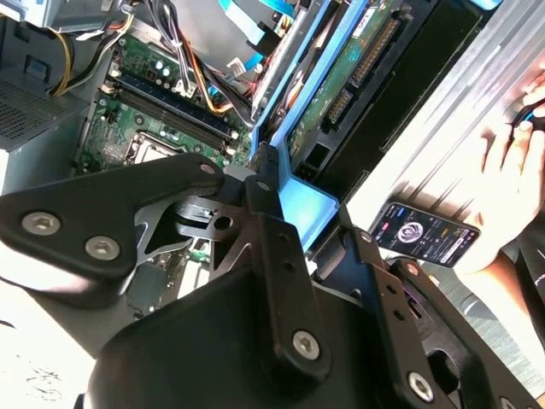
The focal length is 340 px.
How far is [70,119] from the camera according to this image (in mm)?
360

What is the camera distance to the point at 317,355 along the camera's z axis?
63 mm

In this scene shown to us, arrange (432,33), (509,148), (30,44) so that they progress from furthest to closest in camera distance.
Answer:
(509,148) > (30,44) > (432,33)

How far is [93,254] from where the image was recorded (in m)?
0.065

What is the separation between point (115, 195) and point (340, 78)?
0.088 meters

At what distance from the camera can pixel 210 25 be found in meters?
0.365

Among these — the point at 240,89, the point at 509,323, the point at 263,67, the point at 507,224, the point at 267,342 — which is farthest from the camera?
the point at 509,323

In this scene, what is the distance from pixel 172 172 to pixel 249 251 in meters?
0.032

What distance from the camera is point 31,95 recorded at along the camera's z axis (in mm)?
349

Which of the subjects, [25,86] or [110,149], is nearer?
[25,86]

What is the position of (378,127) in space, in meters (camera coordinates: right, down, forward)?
(0.037, -0.027, 0.119)

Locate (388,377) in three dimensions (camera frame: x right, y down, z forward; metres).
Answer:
(0.023, 0.035, 0.068)

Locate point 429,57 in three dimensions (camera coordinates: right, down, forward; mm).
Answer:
(49, -46, 105)

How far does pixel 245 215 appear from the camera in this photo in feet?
0.339

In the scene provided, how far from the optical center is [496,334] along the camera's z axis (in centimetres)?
198.5

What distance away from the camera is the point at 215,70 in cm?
38.6

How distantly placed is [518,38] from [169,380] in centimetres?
49.0

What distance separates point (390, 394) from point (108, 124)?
41.9cm

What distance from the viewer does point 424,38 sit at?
0.103 meters

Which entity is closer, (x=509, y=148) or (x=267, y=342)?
(x=267, y=342)

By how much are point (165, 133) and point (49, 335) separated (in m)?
0.368

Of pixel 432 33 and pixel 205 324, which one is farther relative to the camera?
pixel 432 33

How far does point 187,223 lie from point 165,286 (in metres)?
0.366
